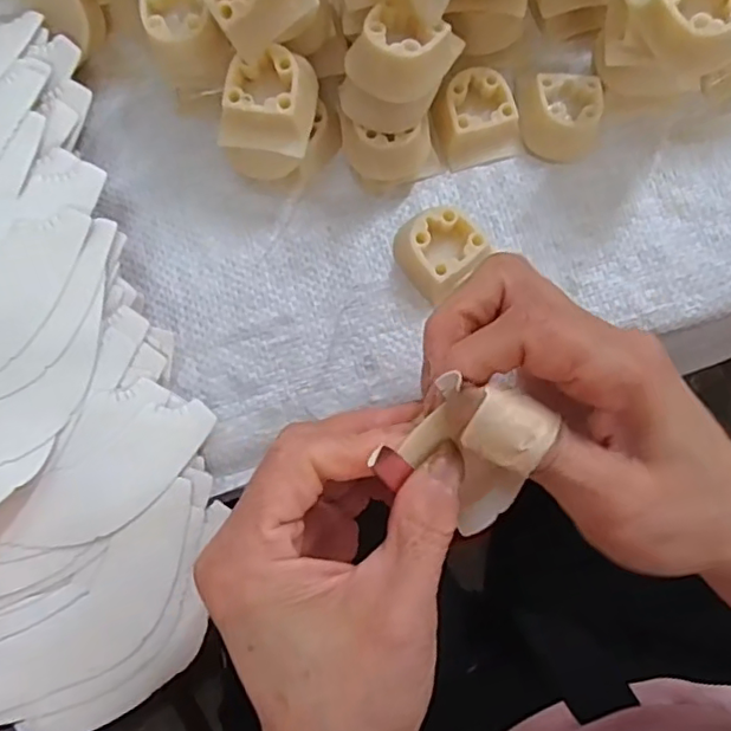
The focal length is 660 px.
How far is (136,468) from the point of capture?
27.0 cm

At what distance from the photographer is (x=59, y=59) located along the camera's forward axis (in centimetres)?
30.0

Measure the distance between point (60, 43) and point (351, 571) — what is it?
0.893 ft

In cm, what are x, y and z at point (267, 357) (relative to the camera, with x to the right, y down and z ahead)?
(-4.3, -0.3, 29.1)

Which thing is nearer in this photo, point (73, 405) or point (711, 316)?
point (73, 405)

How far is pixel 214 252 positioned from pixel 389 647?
0.19m

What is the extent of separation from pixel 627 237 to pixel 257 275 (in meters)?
0.17

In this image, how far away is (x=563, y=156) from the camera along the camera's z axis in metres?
0.31

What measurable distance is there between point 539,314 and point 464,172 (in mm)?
150

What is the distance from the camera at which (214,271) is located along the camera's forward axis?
299 mm

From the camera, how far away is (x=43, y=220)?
10.95 inches

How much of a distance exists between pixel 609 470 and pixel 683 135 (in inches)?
8.29

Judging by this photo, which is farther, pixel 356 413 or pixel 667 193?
pixel 667 193

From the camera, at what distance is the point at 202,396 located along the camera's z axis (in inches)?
11.24

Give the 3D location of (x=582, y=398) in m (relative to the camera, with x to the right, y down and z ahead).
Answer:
(0.061, 0.009, 0.185)

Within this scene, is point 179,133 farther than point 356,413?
Yes

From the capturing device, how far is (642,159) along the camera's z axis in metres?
0.31

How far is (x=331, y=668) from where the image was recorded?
0.577ft

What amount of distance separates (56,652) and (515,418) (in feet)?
0.70

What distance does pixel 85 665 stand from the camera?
0.27m

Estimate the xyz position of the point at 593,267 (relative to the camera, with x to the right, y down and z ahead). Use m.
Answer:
(0.105, -0.045, 0.302)

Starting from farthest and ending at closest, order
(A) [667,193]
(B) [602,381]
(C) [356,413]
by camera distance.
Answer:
(A) [667,193], (C) [356,413], (B) [602,381]

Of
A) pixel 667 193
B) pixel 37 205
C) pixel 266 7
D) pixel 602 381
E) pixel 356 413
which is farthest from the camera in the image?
pixel 667 193
